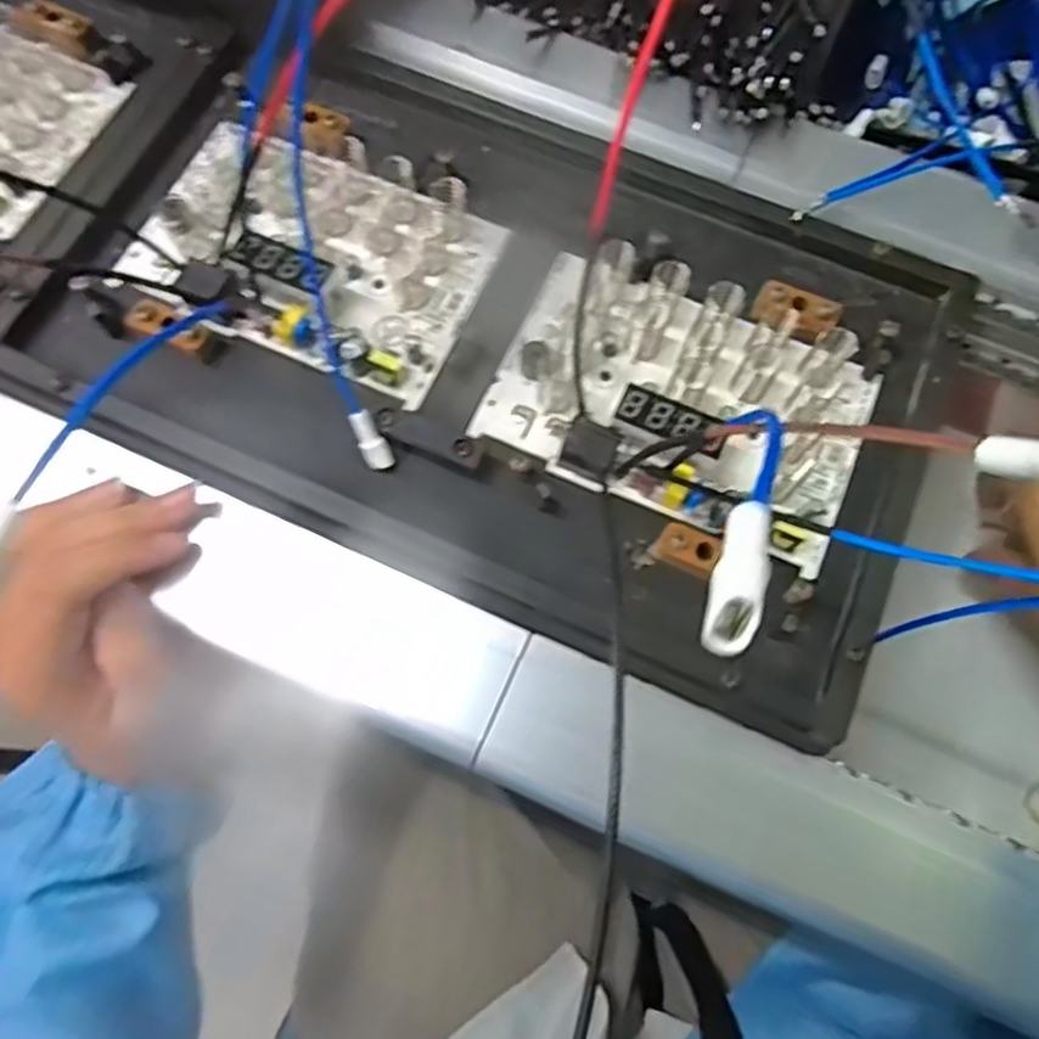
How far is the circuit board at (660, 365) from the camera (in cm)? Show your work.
Opposite edges: (523, 323), (854, 467)
Physical size: about 13.4 cm
Size in the image = sqrt((854 - 523)^2 + (467 - 323)^2) = 361 px
Focal length: about 780 px
Distance from the camera = focal length * physical size / size in the image = 780 * 13.4 / 361 = 29.0 cm
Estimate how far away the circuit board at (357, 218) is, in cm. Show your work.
Opposite edges: (181, 173), (467, 317)
Physical size: about 12.6 cm
Size in the image = sqrt((467 - 181)^2 + (317 - 173)^2) = 320 px
Distance from the camera = focal length * physical size / size in the image = 780 * 12.6 / 320 = 30.7 cm
